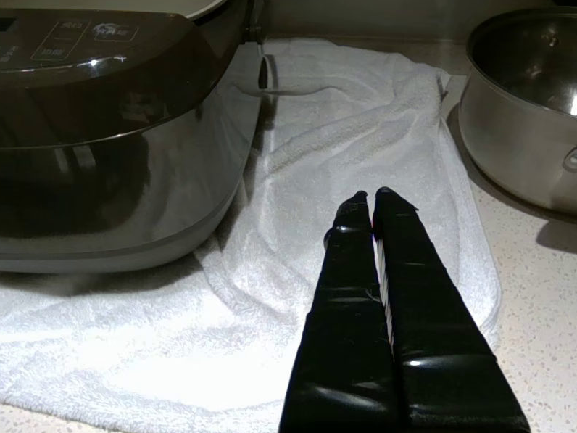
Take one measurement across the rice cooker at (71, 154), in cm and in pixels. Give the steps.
Real size ≈ 17.6 cm
Edges: (69, 9), (73, 271)
Apparent size = √((73 - 69)² + (271 - 9)²) = 262 px
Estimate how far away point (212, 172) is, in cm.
33.7
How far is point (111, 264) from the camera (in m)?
0.338
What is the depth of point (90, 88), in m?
0.256
